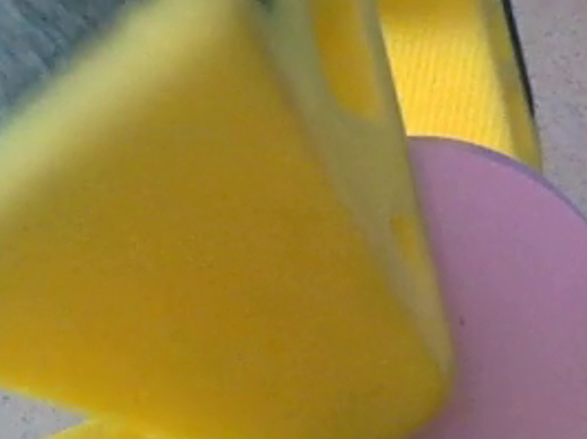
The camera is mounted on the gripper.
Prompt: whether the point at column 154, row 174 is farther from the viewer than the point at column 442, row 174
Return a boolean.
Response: False

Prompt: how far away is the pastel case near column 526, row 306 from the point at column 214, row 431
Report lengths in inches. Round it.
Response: 1 in

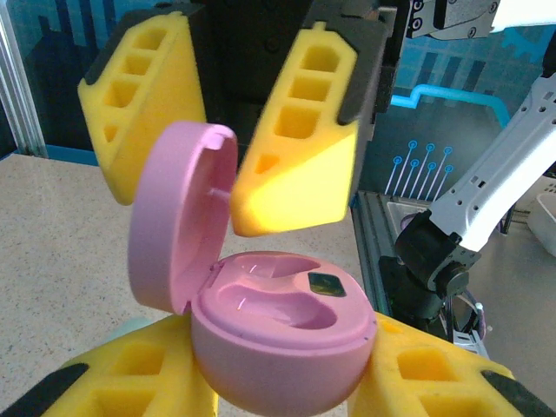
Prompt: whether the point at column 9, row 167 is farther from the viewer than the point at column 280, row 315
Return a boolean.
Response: True

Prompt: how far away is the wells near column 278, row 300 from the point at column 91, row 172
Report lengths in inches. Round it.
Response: 28 in

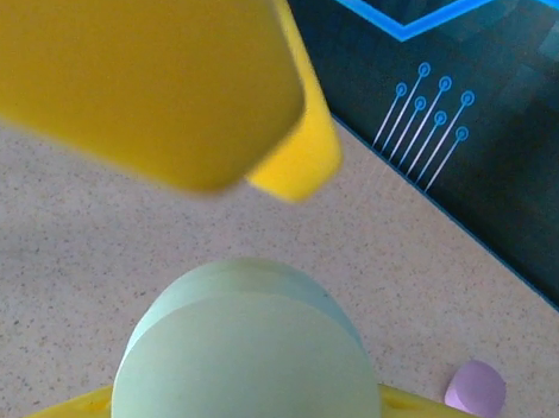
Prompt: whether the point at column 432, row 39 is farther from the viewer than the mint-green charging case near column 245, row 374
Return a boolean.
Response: True

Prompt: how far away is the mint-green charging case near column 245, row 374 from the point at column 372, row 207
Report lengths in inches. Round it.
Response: 22 in

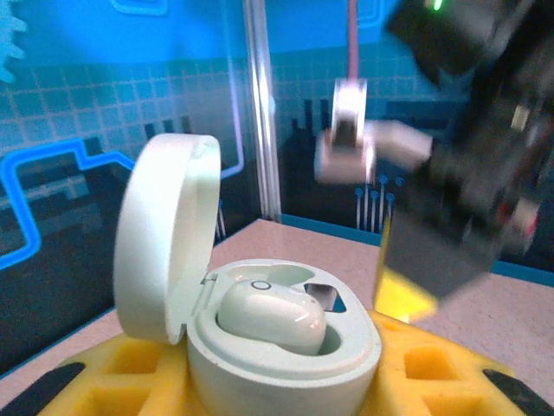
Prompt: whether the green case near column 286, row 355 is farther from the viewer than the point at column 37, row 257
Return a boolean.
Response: False

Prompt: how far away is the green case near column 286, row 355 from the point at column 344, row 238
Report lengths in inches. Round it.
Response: 29 in

